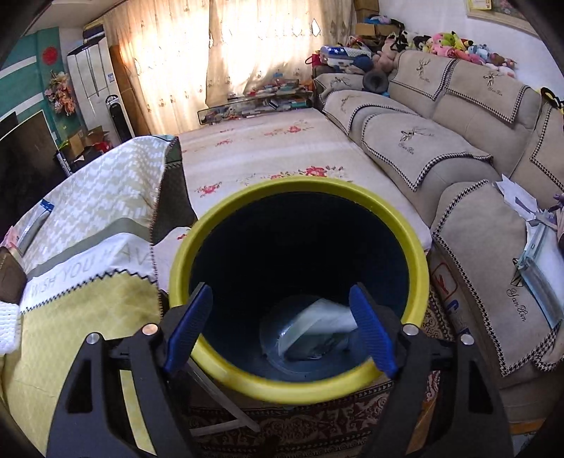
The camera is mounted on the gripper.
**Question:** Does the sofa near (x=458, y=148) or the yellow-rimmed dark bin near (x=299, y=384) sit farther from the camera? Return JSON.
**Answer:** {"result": "sofa"}

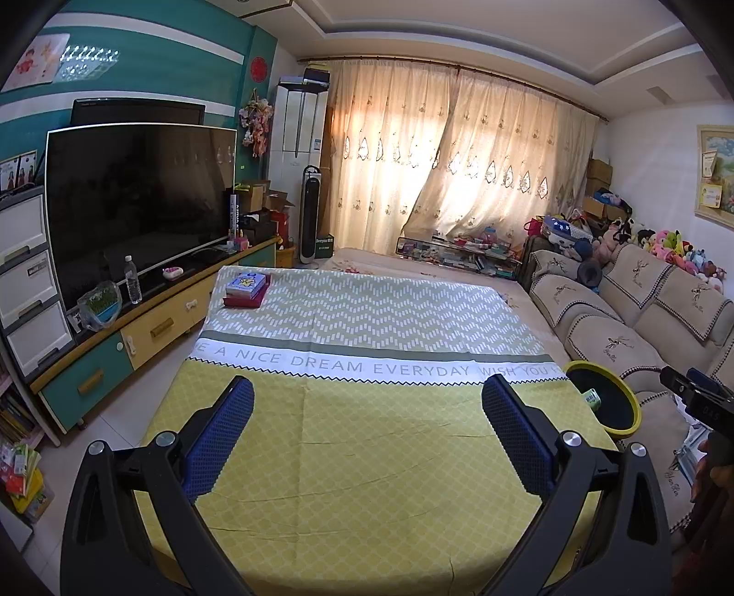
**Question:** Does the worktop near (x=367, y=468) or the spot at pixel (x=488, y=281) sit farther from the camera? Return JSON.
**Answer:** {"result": "spot at pixel (x=488, y=281)"}

